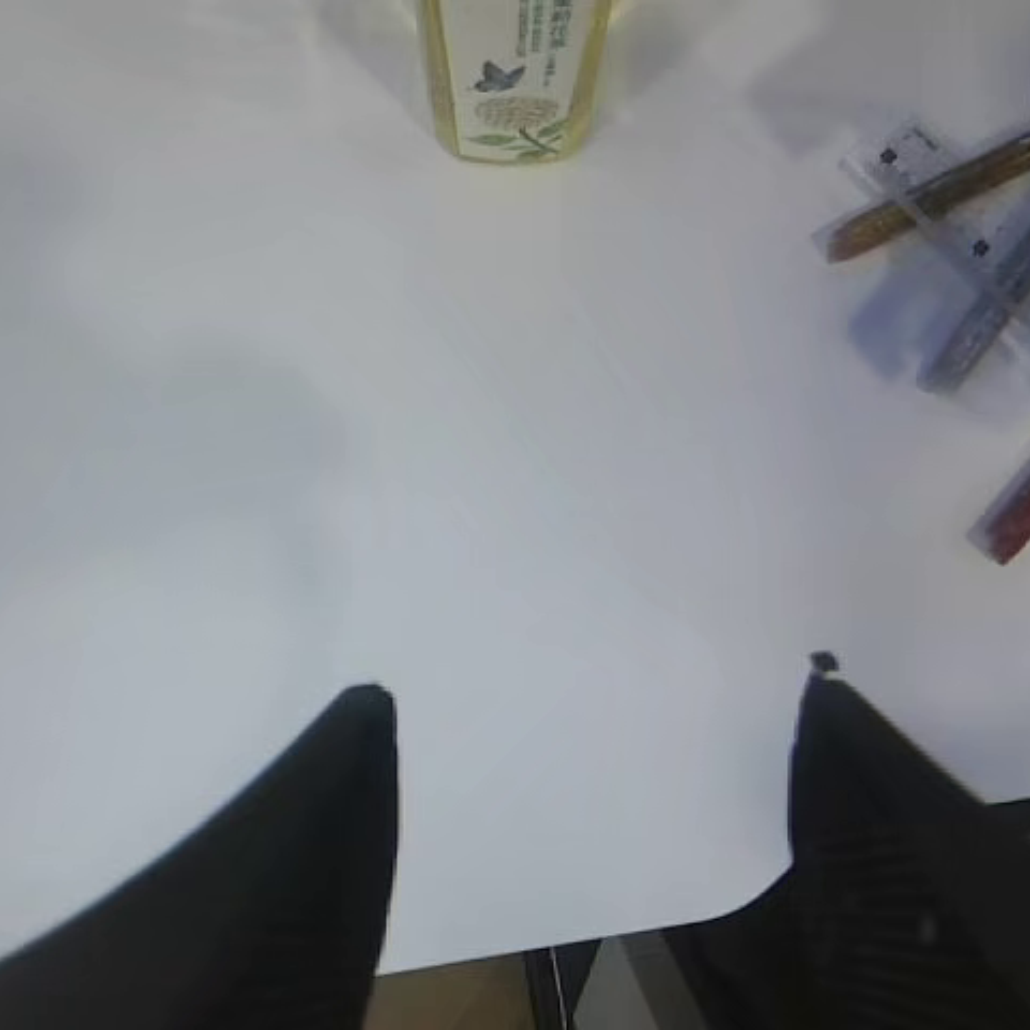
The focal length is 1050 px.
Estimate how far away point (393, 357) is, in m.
0.399
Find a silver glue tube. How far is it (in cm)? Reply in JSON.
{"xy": [1024, 267], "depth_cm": 41.7}
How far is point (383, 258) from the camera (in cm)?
40.3
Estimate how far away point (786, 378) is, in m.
0.411
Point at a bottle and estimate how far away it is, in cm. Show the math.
Pixel: (513, 65)
Endpoints: (430, 81), (595, 81)
Apparent size = 595 - 430 = 165 px
Physical size ≈ 5.5 cm
Depth = focal length * physical size / apparent size = 1050 * 5.5 / 165 = 35.0 cm
